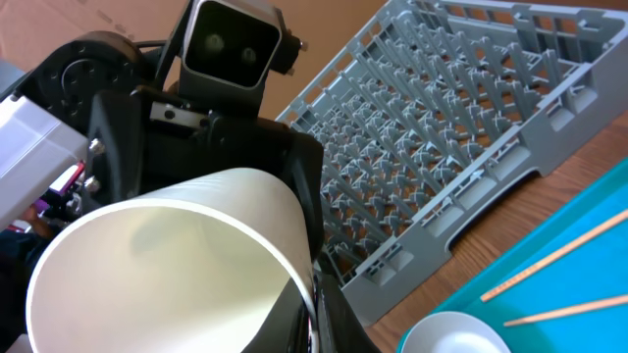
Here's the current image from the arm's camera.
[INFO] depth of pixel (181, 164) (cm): 18.1
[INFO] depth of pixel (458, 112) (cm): 50.7
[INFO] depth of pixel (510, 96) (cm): 49.1
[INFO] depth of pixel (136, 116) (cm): 14.8
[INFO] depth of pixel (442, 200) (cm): 37.4
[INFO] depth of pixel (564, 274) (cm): 34.1
